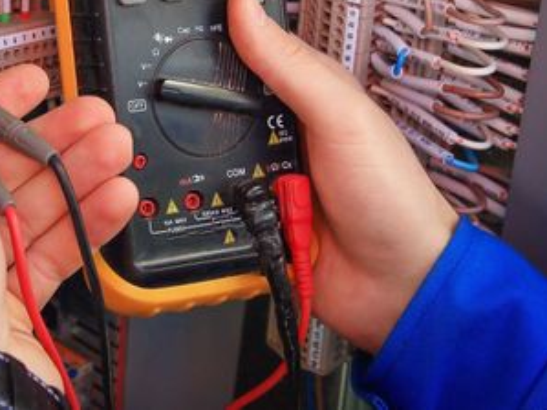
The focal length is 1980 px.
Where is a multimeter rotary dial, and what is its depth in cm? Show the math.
Location: (205, 97)
Opposite edges: (196, 39), (214, 154)
Apparent size = sqrt((214 - 196)^2 + (154 - 39)^2) = 116 px
Physical size: about 4.6 cm
Distance from the camera = focal length * physical size / apparent size = 1980 * 4.6 / 116 = 78.5 cm
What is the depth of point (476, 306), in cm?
75.6
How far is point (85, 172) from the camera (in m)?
0.714
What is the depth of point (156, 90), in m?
0.773
